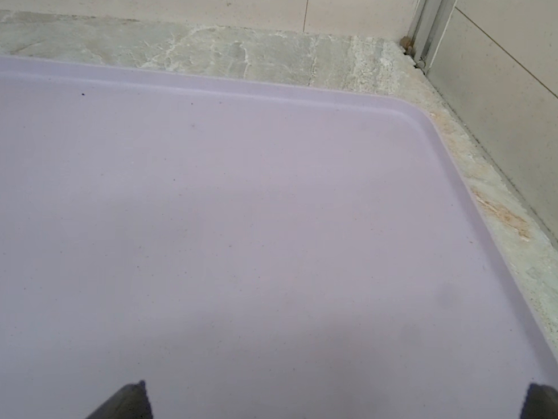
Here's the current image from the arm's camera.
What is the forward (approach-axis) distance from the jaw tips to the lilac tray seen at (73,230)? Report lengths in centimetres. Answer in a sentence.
For the fingertips to be even with the lilac tray seen at (73,230), the arm must advance 11.0 centimetres.
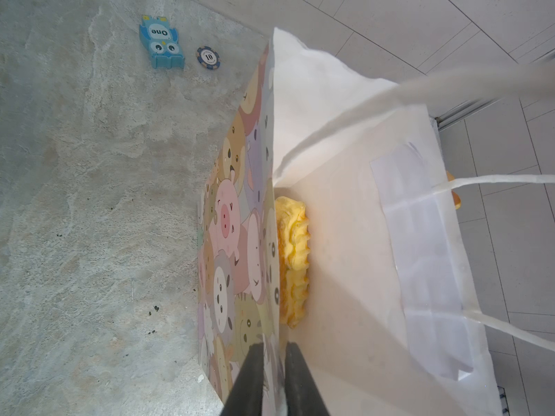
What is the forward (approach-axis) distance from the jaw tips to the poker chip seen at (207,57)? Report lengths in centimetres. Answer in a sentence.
For the fingertips to be even with the poker chip seen at (207,57), the arm must advance 41.0 centimetres.
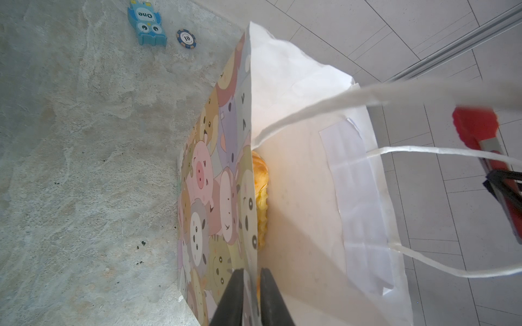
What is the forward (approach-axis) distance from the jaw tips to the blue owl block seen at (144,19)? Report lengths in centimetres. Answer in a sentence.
For the fingertips to be even with the blue owl block seen at (144,19), the arm must advance 35.7 centimetres.
